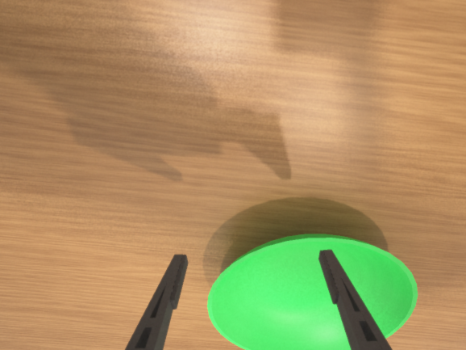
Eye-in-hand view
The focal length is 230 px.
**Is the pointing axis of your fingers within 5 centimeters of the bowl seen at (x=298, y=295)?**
Nope

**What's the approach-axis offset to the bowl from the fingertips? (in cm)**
4

